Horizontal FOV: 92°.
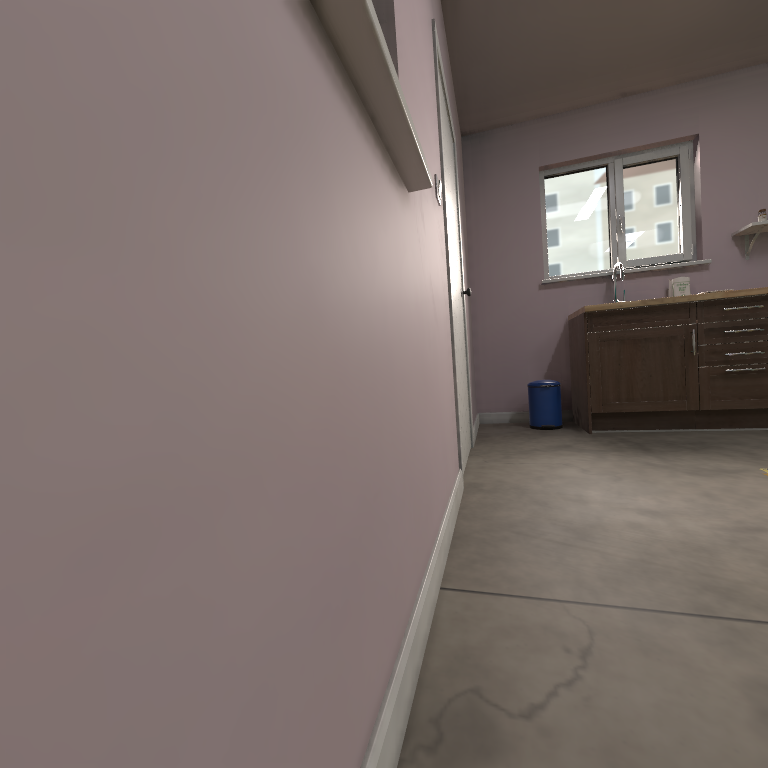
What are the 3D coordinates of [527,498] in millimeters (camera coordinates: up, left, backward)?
(-470, -589, -1522)

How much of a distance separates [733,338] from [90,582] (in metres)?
3.275

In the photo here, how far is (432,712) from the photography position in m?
0.614

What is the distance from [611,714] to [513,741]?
0.170 meters

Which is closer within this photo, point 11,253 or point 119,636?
point 11,253

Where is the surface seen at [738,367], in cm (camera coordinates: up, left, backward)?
(10.6, -228.2, -238.5)

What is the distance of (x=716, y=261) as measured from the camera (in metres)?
2.856

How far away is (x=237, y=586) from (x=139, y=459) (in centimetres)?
12.4

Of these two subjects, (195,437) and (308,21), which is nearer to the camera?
(195,437)

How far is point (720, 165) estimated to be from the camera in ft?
9.230

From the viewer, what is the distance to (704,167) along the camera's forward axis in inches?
111.89

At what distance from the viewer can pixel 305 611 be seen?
13.52 inches

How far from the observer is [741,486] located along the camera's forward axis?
58.73 inches

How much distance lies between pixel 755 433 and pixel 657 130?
238.4 cm

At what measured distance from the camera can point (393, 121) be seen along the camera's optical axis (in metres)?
0.643

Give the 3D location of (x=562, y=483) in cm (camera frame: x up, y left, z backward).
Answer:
(-44.9, -80.5, -167.2)

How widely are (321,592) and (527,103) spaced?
3.758 m

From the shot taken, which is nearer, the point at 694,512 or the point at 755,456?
the point at 694,512

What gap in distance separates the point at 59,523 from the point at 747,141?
14.048 ft

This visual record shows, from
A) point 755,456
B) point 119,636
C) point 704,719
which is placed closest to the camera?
point 119,636

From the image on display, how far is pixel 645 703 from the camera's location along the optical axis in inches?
23.79

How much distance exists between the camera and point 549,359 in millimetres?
3237

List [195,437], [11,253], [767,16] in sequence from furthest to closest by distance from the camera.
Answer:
1. [767,16]
2. [195,437]
3. [11,253]
